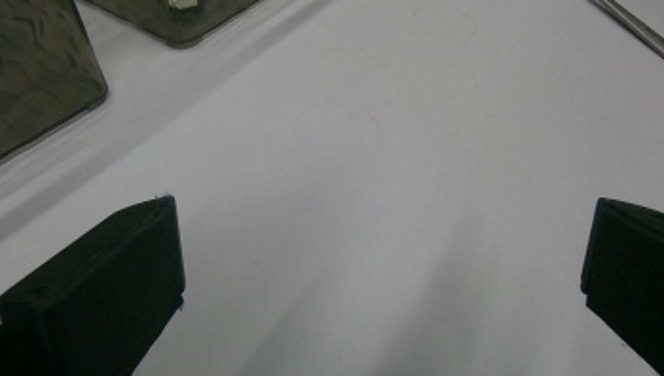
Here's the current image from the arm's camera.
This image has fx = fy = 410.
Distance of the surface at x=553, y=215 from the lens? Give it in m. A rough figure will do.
Estimated at 0.17 metres.

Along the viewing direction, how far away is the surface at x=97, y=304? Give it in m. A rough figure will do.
It's about 0.06 metres away.

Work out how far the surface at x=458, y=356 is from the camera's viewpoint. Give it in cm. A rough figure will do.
13 centimetres or so.

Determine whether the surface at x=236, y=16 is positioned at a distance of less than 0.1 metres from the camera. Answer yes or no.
no

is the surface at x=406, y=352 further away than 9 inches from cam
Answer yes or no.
no

